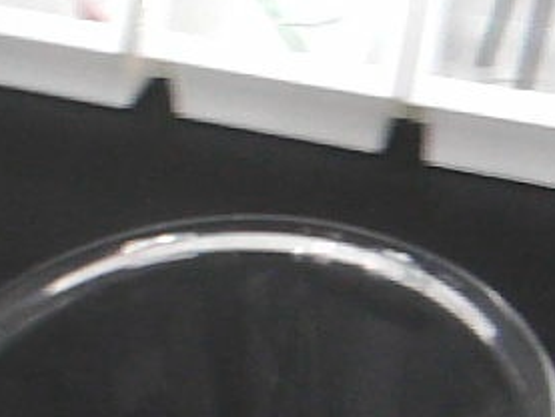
> Say the depth of the spot at pixel (323, 121).
58.0 cm
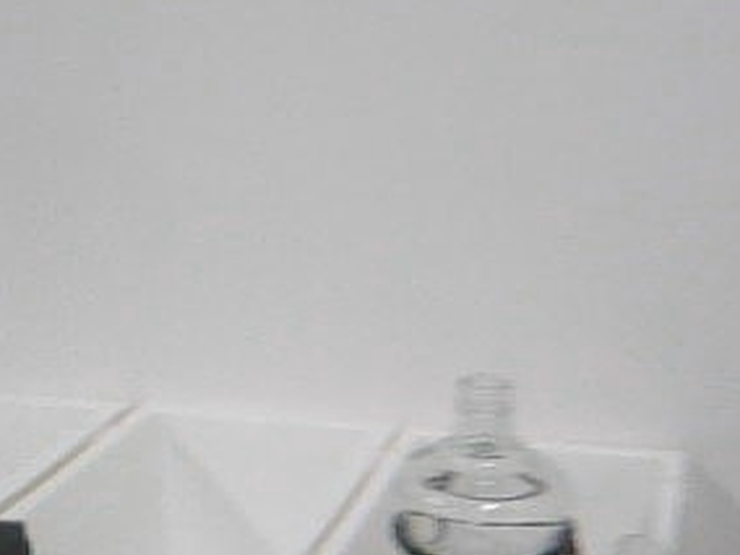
> Say the depth of the spot at pixel (558, 345).
68.7 cm
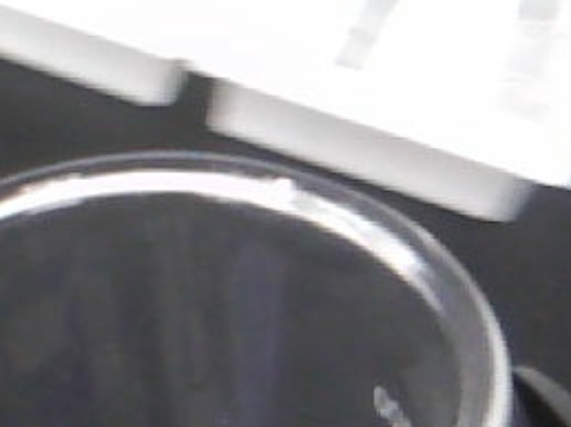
> Say the depth of the spot at pixel (523, 315).
46.5 cm
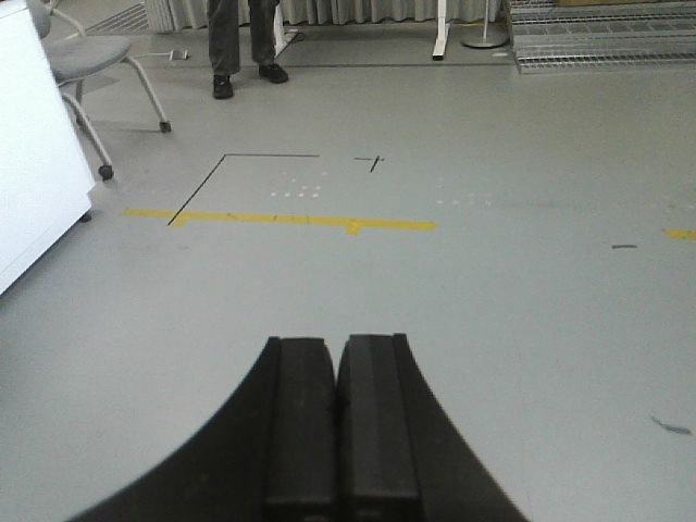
> Say the depth of the spot at pixel (516, 464).
104.7 cm
